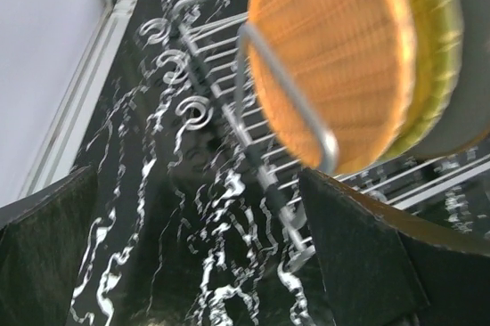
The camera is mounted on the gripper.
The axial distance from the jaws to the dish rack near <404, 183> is 0.175 metres.
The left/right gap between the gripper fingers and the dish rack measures 0.273 metres to the right.
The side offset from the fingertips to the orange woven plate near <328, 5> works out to 0.079 metres to the right.
